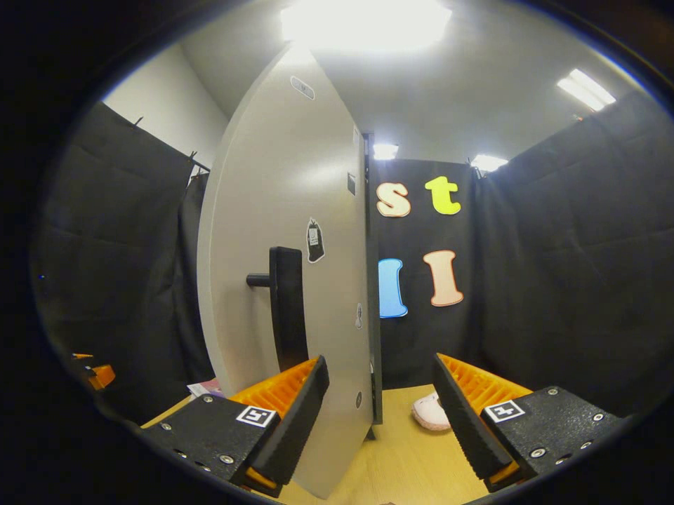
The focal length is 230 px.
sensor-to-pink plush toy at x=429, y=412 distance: 40.0 centimeters
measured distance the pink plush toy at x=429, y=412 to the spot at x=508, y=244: 86.7 centimeters
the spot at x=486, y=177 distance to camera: 101.0 centimeters
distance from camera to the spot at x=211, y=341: 10.9 centimeters
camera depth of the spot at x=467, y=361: 79.9 centimeters
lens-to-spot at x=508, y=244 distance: 80.3 centimeters
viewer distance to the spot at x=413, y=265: 96.6 centimeters
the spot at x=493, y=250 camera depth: 88.8 centimeters
